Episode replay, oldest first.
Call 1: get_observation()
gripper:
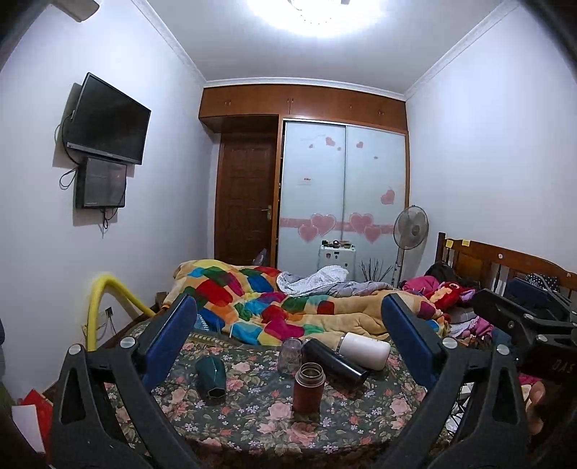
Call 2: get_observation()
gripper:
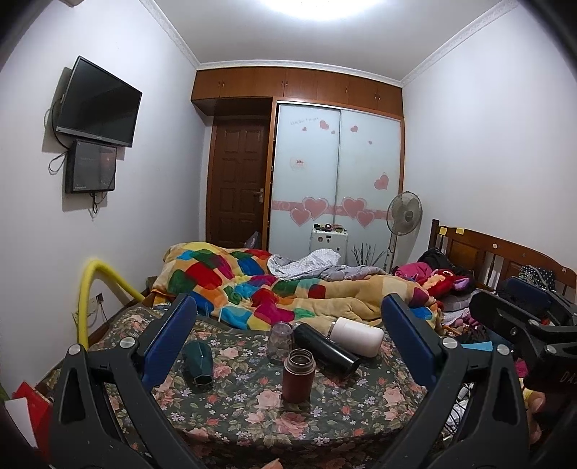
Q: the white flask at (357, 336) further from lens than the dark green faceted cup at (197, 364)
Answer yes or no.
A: yes
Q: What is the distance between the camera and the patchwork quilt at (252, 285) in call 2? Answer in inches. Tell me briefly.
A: The camera is 42.6 inches from the patchwork quilt at (252, 285) in call 2.
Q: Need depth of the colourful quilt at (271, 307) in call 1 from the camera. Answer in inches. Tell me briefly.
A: Close to 38.4 inches.
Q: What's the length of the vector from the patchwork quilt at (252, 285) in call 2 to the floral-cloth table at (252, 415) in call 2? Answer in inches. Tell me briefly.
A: I'd say 30.6 inches.
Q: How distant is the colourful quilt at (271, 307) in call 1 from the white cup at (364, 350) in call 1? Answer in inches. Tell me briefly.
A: They're about 22.0 inches apart.
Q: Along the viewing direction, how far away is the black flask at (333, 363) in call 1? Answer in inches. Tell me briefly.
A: I'd say 18.4 inches.
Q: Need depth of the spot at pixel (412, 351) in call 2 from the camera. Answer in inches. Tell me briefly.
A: About 3.0 inches from the camera.
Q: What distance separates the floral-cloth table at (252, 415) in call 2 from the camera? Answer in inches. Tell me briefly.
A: Its depth is about 12.6 inches.
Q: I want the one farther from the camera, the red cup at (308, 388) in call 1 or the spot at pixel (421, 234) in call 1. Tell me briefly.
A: That's the spot at pixel (421, 234) in call 1.
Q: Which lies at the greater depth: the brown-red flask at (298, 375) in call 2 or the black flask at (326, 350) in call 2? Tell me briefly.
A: I think the black flask.
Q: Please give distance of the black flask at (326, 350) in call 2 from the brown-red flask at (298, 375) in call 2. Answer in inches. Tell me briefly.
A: I'd say 5.9 inches.
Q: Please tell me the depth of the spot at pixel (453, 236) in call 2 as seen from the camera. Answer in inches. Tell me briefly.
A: 53.3 inches.
